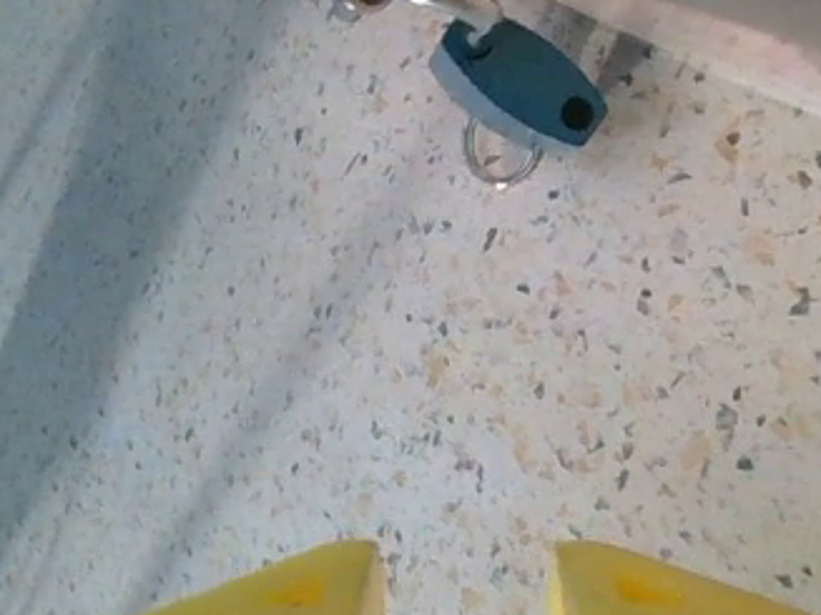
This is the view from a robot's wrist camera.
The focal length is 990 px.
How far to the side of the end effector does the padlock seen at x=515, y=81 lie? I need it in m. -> Right 0.008 m.
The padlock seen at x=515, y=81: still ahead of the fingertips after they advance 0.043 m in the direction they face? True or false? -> True.
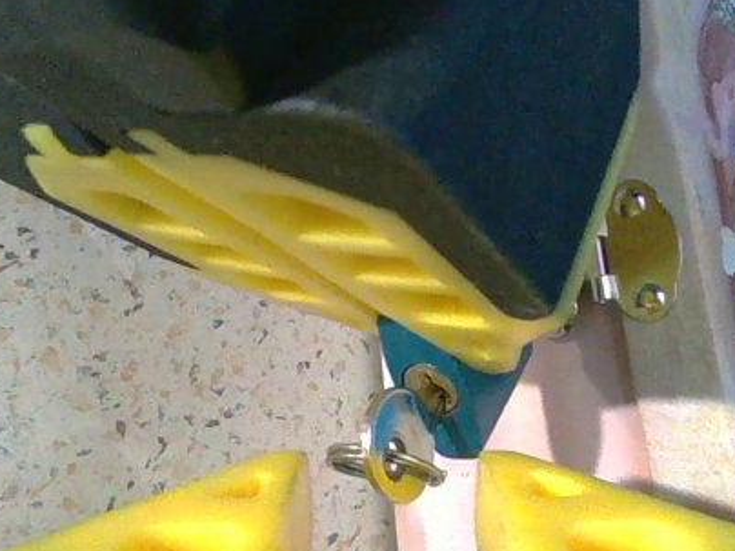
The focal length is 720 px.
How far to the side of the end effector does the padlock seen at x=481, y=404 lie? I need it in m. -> Right 0.012 m.
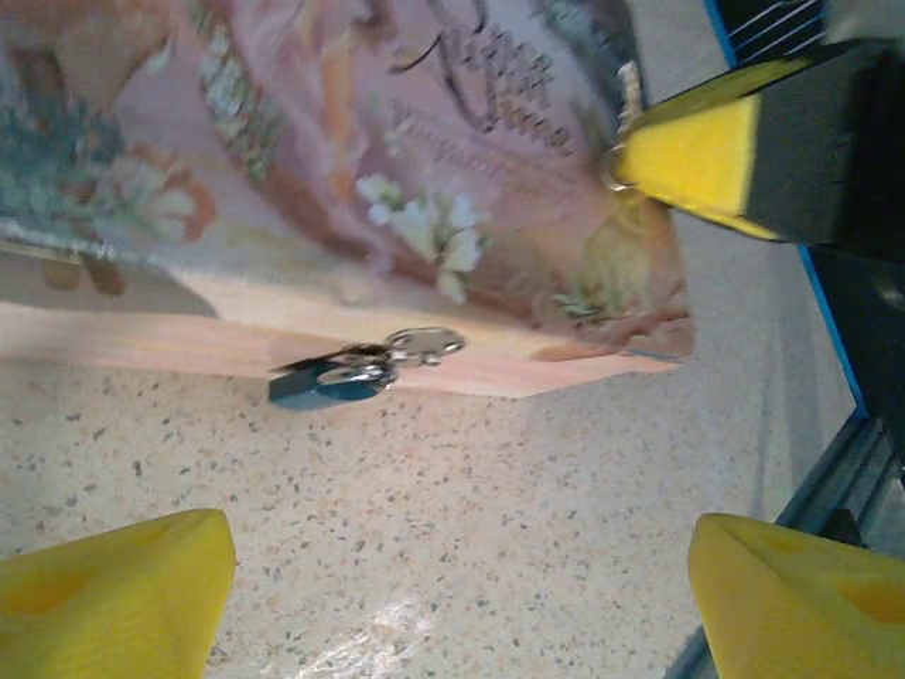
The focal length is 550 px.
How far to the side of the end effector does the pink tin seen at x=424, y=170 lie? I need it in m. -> Left 0.010 m.
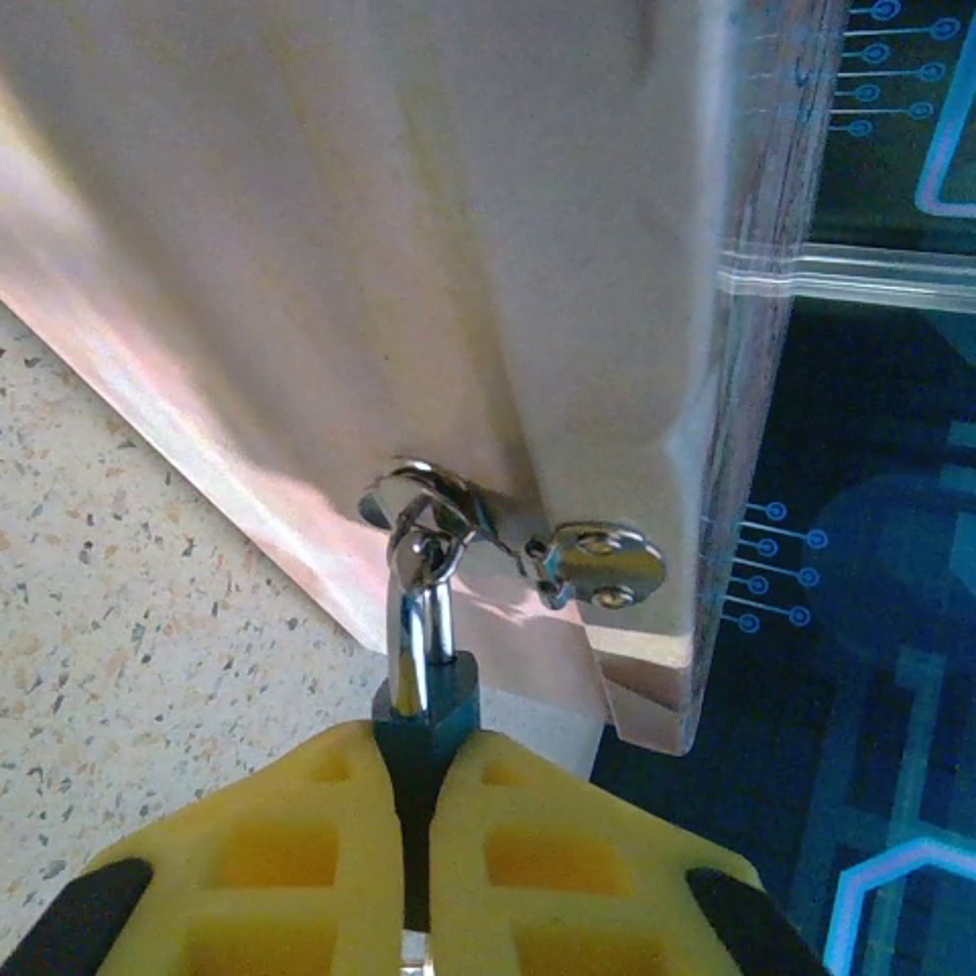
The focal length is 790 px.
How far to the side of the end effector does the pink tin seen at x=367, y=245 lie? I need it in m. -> Left 0.004 m.
